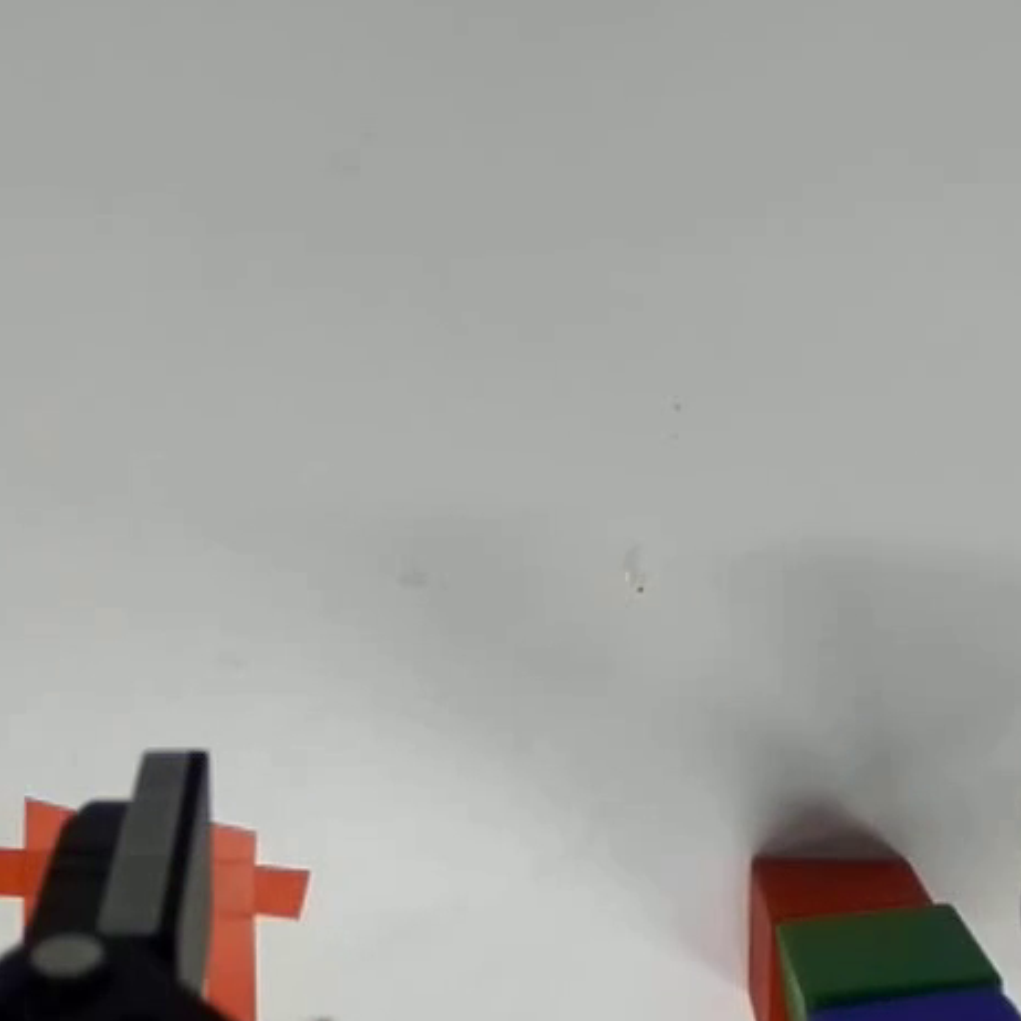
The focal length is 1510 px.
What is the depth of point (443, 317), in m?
0.468
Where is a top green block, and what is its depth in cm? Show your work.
Location: (898, 953)
Edge pixels: (786, 972), (973, 940)
Apparent size = √((973 − 786)² + (972 − 940)²) = 190 px
Physical size ≈ 5.1 cm
Depth = focal length × physical size ÷ apparent size = 1510 × 5.1 ÷ 190 = 40.5 cm
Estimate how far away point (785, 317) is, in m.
0.454
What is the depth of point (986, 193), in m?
0.438
